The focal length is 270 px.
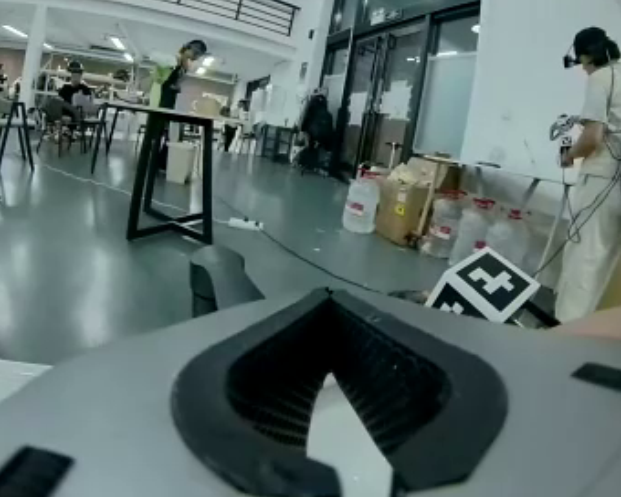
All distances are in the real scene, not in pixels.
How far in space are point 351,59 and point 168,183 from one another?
11.402ft

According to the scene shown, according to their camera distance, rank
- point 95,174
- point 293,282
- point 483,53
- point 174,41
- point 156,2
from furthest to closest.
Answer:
point 174,41 > point 156,2 > point 95,174 > point 483,53 > point 293,282

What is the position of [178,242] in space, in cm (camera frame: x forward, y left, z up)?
(158.5, 78.1, 0.9)

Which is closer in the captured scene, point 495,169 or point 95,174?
point 495,169

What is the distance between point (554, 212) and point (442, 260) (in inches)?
36.67

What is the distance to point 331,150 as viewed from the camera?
4442mm

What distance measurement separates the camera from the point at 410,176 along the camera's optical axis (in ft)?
7.098

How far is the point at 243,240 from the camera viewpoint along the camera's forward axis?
5.962 ft

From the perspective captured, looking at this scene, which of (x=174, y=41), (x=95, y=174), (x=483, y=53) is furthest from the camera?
(x=174, y=41)

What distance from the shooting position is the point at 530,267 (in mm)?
1481

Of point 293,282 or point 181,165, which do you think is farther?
point 181,165

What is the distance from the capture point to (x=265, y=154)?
5568mm

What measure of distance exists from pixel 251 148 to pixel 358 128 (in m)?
2.844

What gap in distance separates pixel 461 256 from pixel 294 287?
123.4cm

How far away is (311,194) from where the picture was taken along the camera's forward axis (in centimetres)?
326.4

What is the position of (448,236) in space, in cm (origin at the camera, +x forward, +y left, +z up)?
(195.6, -103.3, 4.8)

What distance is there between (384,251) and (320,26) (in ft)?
15.263

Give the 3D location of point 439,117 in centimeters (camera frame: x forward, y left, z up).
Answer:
(269.3, -150.7, 143.9)

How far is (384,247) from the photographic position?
2120mm

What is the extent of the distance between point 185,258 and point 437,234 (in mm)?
1724

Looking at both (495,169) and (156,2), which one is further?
(156,2)

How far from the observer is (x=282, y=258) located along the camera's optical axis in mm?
1699

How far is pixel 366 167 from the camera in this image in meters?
2.454
